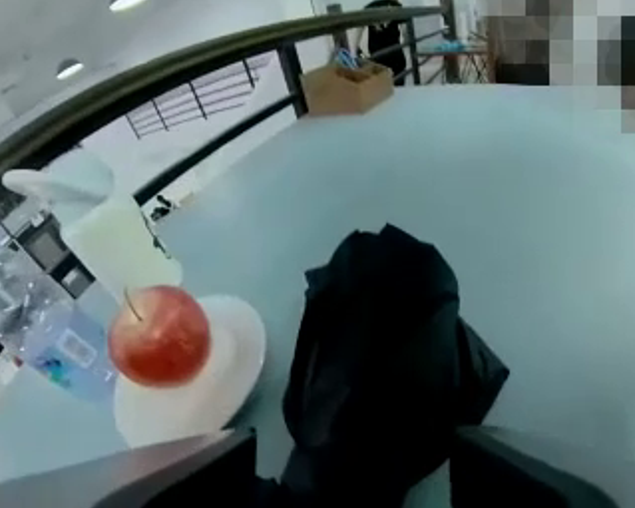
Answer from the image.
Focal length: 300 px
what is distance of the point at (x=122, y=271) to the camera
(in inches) 11.9 inches
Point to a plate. (x=235, y=365)
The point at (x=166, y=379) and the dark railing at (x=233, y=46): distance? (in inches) 33.4 inches
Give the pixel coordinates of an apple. (x=156, y=337)
